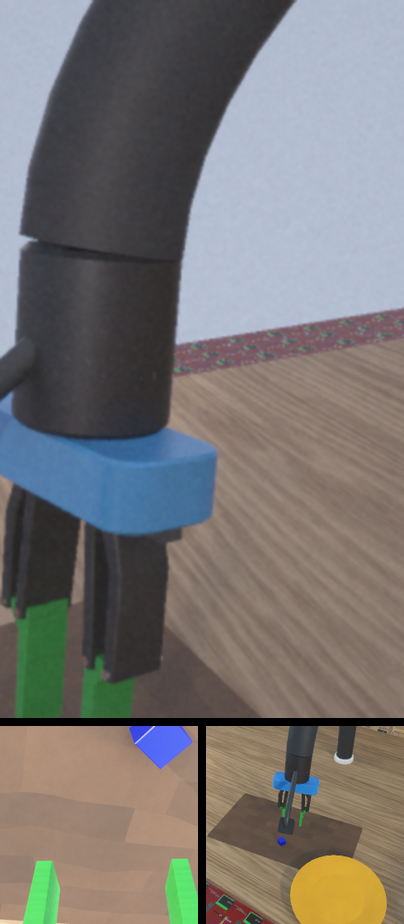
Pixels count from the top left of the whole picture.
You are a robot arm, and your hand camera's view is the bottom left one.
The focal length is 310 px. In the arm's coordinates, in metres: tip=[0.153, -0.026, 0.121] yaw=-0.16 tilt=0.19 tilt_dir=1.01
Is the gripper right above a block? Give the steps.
Block: at (160, 742)
Where the gripper would land: (102, 795)
Gap right in the image ~ 0.028 m
Gap up in the image ~ 0.041 m
Image right, in the arm's axes = (cos(yaw), sin(yaw)) = (cos(-0.16), sin(-0.16)) = (0.987, -0.159)
Image up, in the arm's axes = (-sin(yaw), cos(yaw)) = (0.159, 0.987)
Move = gap right * image right + gap up * image up = 0.028 * (0.987, -0.159) + 0.041 * (0.159, 0.987) = (0.034, 0.036) m
Goal = tip + move = (0.153, -0.026) + (0.034, 0.036) = (0.187, 0.010) m
Length of the move = sqrt(0.034**2 + 0.036**2) = 0.050 m
Lined up (within 0.02 m)? 0.050 >= 0.02, so no
